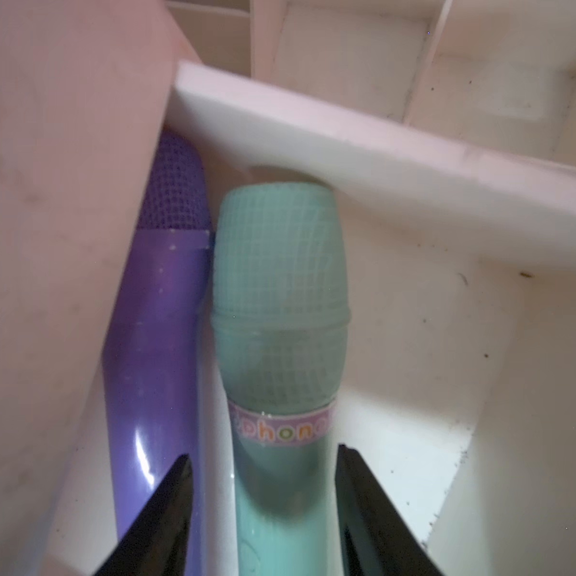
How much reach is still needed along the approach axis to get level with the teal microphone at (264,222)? 1.3 in forward.
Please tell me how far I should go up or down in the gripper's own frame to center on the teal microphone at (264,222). 2.4 in up.
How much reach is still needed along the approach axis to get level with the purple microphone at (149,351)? 0.9 in forward.
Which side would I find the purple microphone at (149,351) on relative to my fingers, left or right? Left.
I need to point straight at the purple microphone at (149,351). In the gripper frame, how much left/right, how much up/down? 1.5 in left, then 0.9 in up.
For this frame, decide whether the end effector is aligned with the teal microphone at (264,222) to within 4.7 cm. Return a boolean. False
